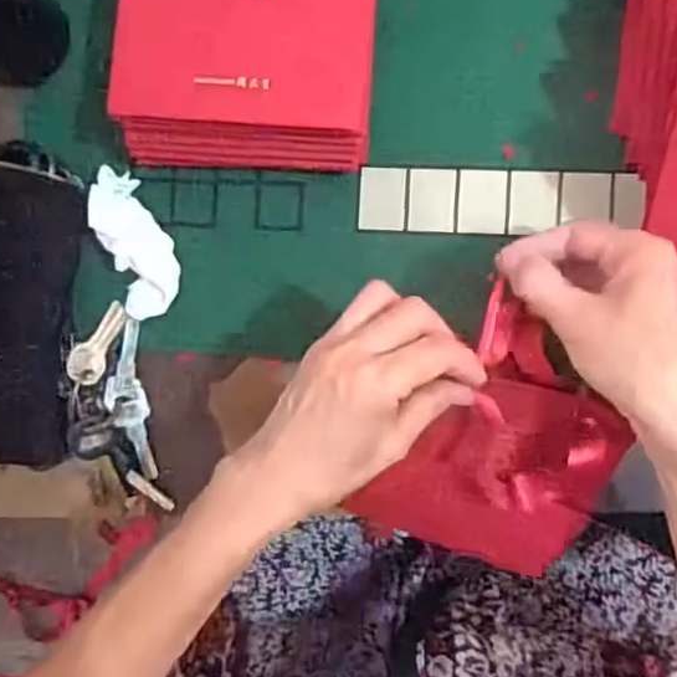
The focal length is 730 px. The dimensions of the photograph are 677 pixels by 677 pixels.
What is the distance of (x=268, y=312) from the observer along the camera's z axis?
48.5cm

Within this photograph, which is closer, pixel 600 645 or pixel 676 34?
pixel 676 34

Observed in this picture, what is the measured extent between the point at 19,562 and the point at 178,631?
775mm

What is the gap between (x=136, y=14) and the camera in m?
0.401

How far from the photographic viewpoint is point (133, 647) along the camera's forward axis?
1.170ft

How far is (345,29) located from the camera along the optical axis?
41.6 centimetres

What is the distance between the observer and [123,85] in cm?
40.2

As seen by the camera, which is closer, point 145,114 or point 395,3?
point 145,114

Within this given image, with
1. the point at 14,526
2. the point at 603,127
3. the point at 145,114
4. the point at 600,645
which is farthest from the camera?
the point at 14,526

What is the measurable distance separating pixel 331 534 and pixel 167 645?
23.2 cm

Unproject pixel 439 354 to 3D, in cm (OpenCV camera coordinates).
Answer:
(4.9, 0.8, 35.4)

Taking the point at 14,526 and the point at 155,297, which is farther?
the point at 14,526

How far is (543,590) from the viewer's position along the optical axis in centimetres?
53.3

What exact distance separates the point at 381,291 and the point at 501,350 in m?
0.083

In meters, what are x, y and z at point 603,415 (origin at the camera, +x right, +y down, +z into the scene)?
(0.145, 0.042, 0.403)

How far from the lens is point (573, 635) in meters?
0.514

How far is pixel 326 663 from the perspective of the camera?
485 mm

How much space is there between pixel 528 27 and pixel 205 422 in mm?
326

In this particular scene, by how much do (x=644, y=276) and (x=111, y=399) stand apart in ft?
1.062

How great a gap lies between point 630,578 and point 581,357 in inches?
9.84

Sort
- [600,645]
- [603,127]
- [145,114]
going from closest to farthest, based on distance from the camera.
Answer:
[145,114] < [603,127] < [600,645]

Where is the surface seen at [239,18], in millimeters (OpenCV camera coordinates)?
(-55, -178, 407)

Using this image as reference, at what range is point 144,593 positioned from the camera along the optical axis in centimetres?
36.1
